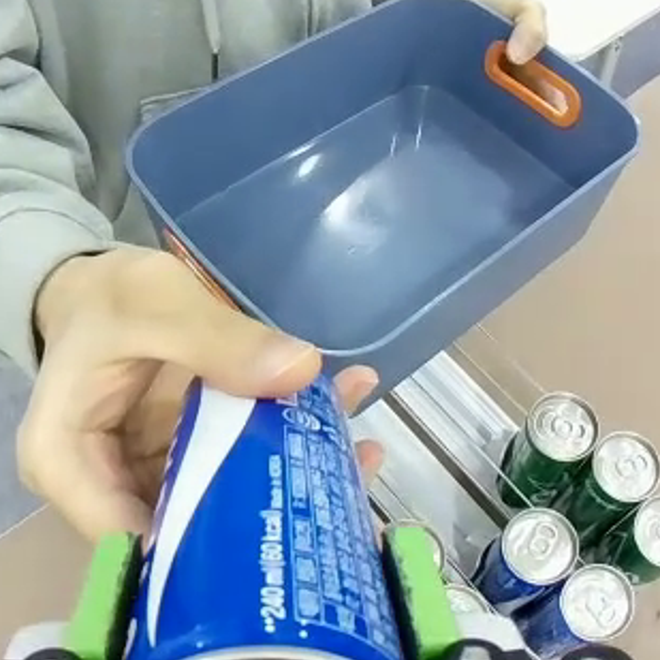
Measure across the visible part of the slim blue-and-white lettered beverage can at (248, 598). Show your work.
Actual size ≈ 4.1 cm
Edge pixels: (137, 598), (389, 598)
Apparent size = 389 - 137 = 252 px
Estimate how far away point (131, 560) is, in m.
0.14
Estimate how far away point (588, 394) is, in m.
0.66
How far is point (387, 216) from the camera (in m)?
0.50
